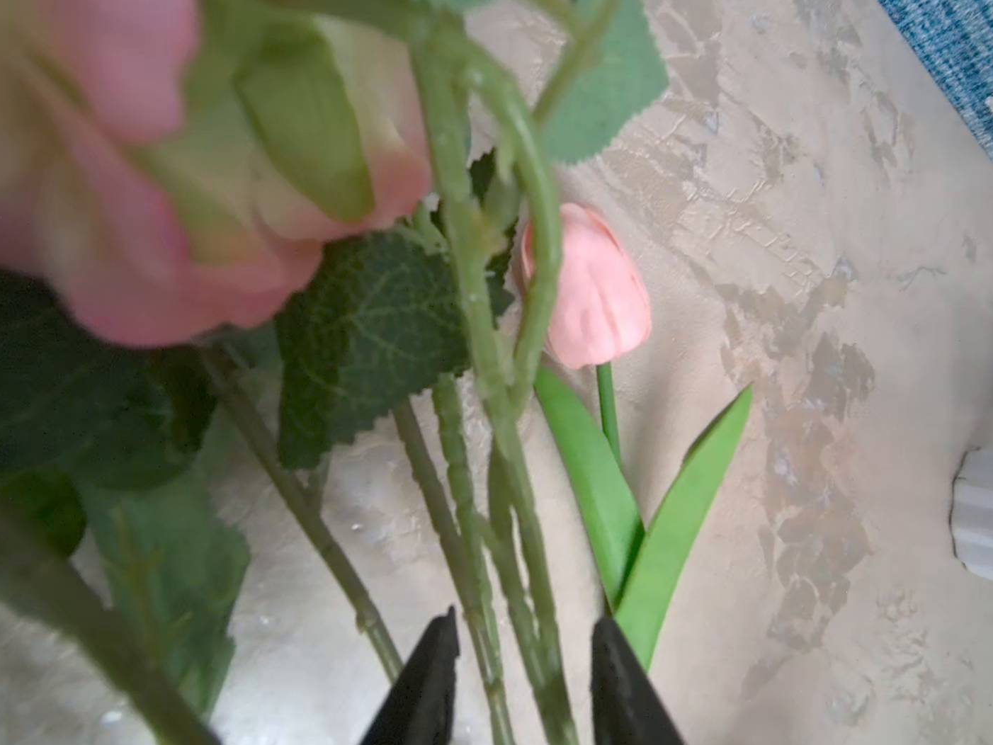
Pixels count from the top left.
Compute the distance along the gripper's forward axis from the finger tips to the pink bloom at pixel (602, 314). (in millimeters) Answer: 58
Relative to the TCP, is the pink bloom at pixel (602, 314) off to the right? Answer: yes
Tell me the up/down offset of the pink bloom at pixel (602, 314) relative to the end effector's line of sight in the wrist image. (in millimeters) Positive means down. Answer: -45
